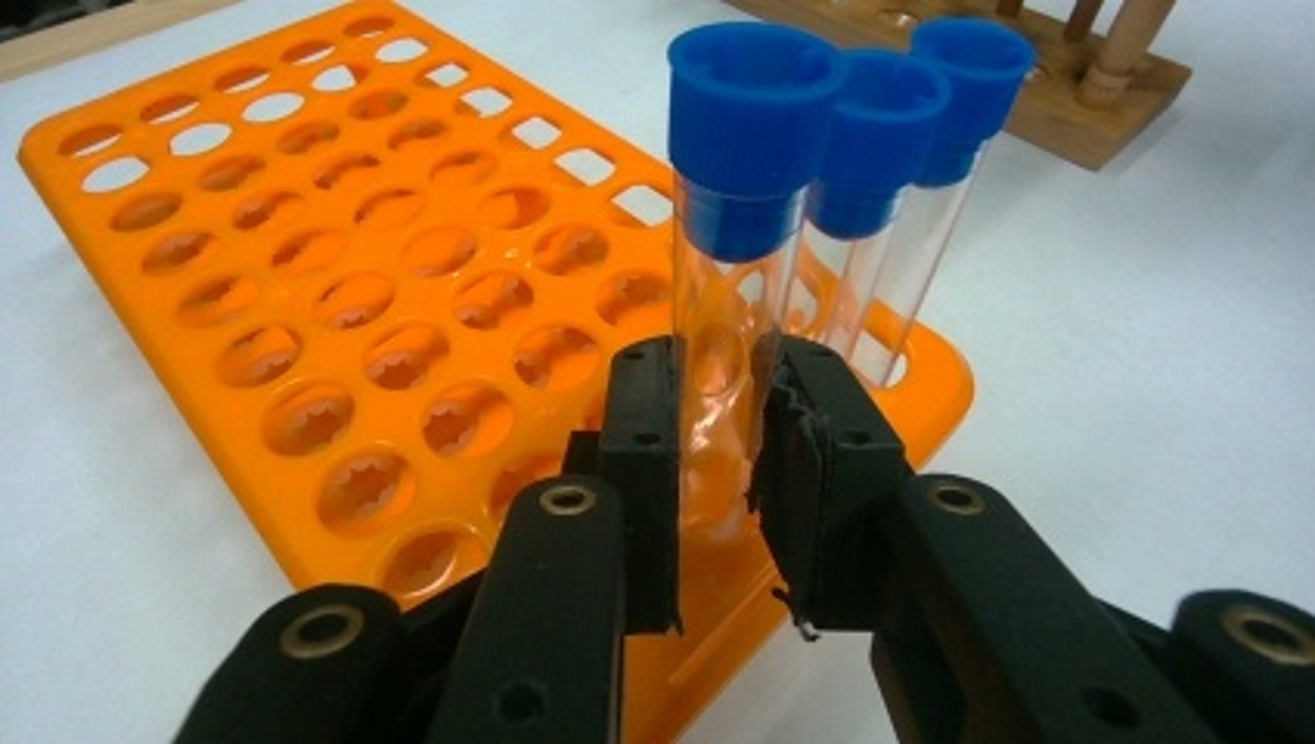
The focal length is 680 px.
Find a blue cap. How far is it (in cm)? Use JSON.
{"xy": [891, 100], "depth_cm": 8.1}
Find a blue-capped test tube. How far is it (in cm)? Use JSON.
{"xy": [755, 69], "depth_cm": 5.8}
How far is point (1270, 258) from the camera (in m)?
0.22
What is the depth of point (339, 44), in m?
0.22
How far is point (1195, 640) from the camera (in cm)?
5.7
